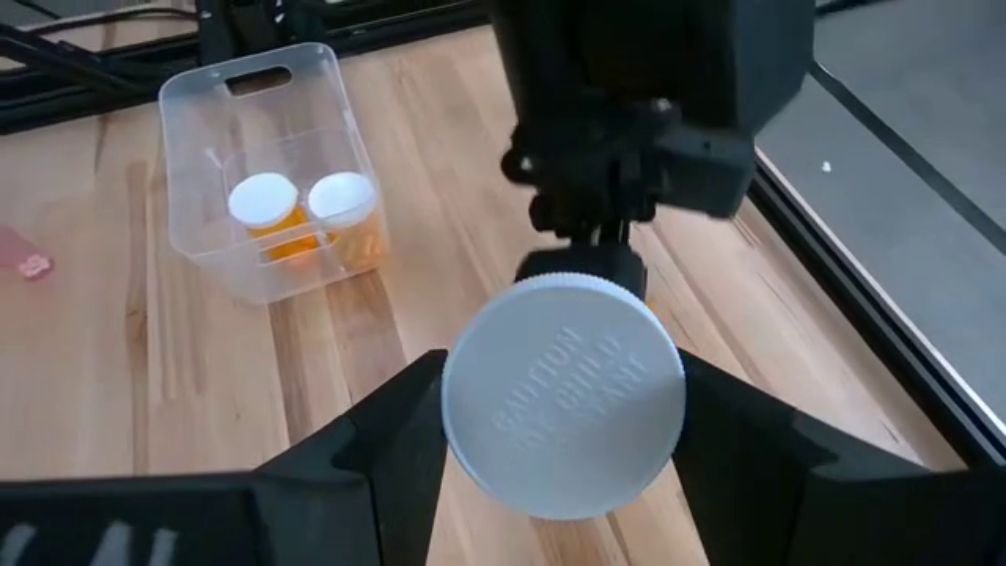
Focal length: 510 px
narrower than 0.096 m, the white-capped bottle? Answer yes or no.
Yes.
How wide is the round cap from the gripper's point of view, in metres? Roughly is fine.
0.04 m.
